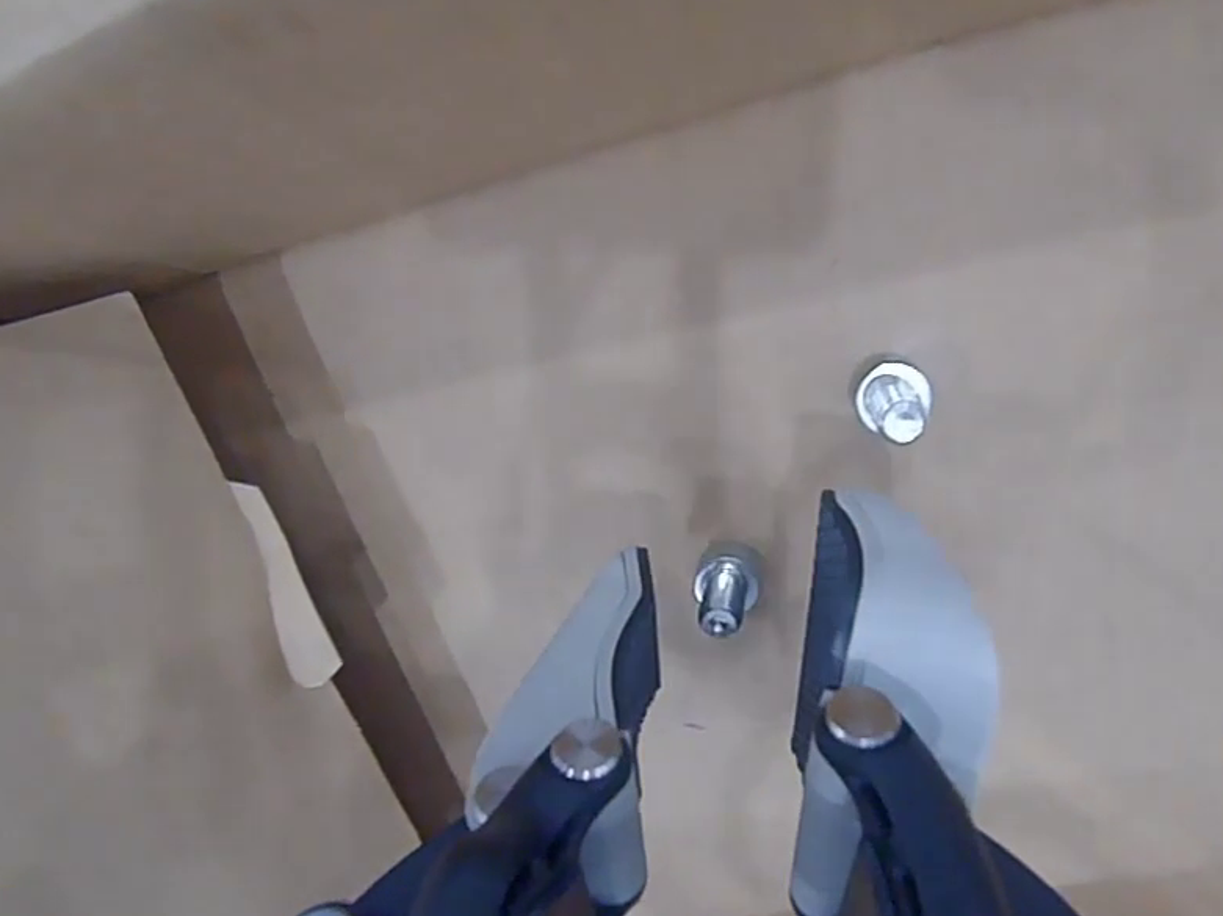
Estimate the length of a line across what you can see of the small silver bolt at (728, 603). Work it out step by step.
Actual span ≈ 1.8 cm
Edges: (728, 542), (728, 638)
Apparent span = 638 - 542 = 96 px
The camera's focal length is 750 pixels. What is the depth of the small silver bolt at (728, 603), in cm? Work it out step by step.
Distance = focal length · actual span / apparent span = 750 · 1.8 / 96 = 14.1 cm
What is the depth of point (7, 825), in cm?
10.4
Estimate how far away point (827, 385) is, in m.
0.127
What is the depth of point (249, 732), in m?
0.128
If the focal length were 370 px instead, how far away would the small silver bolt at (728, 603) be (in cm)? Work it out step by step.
Distance = focal length · actual span / apparent span = 370 · 1.8 / 96 = 6.9 cm
